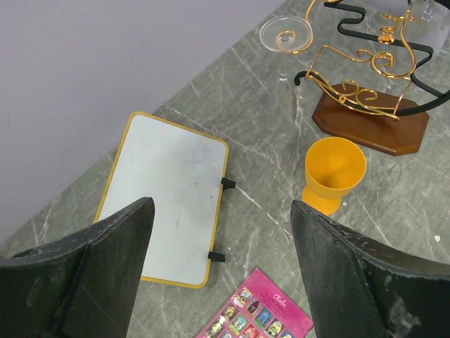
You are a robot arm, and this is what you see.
the booklet at [258, 311] lateral displacement relative to the gripper: right 5.7 cm
lens-to-booklet at [258, 311] distance: 47.3 cm
